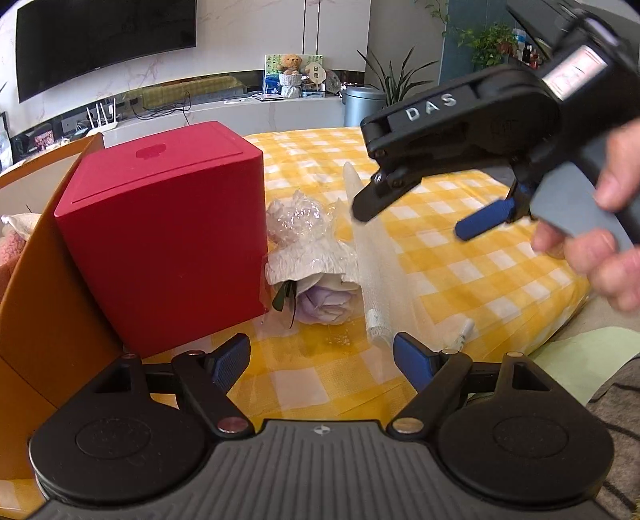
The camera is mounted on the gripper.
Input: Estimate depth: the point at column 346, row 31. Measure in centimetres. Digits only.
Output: 150.8
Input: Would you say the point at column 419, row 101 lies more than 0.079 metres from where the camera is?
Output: Yes
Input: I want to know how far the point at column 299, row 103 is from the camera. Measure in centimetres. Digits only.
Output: 152.8
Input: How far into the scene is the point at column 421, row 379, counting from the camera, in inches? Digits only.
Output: 4.2
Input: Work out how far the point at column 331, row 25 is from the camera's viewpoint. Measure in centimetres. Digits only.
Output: 144.9
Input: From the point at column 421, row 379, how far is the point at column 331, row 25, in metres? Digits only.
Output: 2.085
